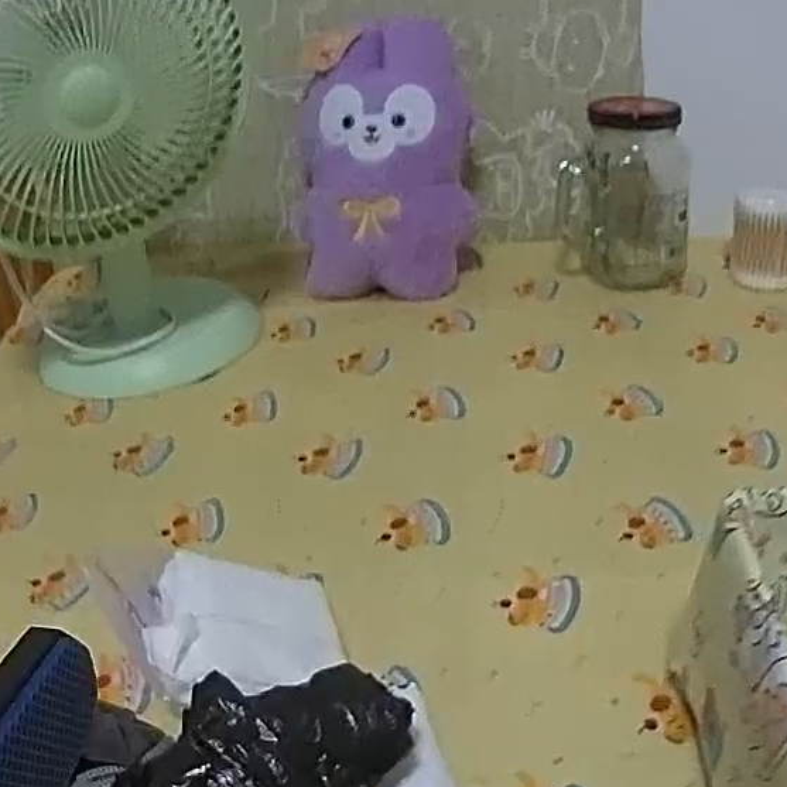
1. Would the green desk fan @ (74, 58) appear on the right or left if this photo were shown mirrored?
Right.
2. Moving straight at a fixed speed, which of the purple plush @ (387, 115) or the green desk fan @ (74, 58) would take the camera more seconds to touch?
The purple plush.
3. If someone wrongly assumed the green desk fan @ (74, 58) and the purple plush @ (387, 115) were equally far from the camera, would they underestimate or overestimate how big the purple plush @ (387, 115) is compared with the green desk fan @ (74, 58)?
Underestimate.
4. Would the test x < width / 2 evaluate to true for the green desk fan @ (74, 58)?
Yes.
